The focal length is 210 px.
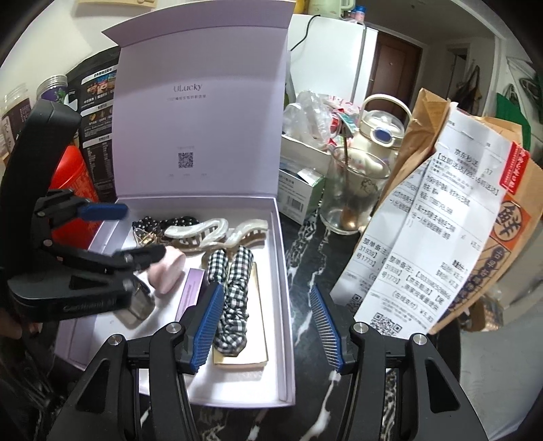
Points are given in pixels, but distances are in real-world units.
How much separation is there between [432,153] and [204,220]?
261 millimetres

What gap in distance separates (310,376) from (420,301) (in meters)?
0.127

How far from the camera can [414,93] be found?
2.160 meters

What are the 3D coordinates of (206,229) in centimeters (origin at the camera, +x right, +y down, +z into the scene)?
(-7.2, -0.3, 23.9)

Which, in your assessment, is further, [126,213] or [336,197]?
[336,197]

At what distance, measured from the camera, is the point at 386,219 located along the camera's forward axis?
0.153 meters

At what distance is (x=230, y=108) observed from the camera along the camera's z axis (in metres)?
0.204

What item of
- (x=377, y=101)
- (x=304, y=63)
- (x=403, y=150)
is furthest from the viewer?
(x=377, y=101)

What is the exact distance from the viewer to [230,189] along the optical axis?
0.247 m

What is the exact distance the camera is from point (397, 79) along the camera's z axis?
219.9cm

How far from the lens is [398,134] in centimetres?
26.3

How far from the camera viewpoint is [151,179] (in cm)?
23.2

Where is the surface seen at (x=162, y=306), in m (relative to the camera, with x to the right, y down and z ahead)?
(-0.118, 0.083, 0.202)

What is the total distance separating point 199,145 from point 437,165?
241 mm

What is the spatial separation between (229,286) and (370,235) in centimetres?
12.5

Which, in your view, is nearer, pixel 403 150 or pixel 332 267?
pixel 403 150

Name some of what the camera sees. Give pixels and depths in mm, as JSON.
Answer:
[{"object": "tabletop", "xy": [316, 244], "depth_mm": 287}, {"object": "cream bottle", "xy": [380, 132], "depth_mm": 265}, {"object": "spoon", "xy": [350, 217], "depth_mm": 294}, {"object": "gingham scrunchie", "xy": [234, 299], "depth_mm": 150}]

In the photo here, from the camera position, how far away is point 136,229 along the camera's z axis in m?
0.245
